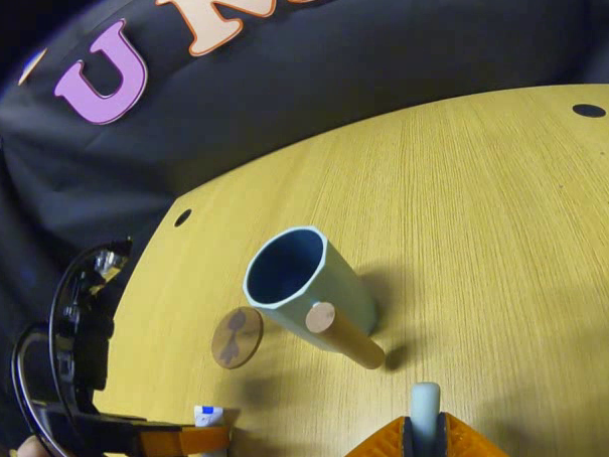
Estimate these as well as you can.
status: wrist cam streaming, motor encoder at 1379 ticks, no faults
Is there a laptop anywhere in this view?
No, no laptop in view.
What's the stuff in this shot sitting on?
It's on a light yellowish table with a wood-grain look.
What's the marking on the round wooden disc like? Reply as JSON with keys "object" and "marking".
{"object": "round wooden disc", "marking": "dark brown shapes"}
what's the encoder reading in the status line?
1379 ticks
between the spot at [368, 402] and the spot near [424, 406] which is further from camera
Of the spot at [368, 402] and the spot near [424, 406], the camera is farther from the spot at [368, 402].
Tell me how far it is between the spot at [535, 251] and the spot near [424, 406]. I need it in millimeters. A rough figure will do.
The Euclidean distance from the spot at [535, 251] to the spot near [424, 406] measures 207 millimetres.
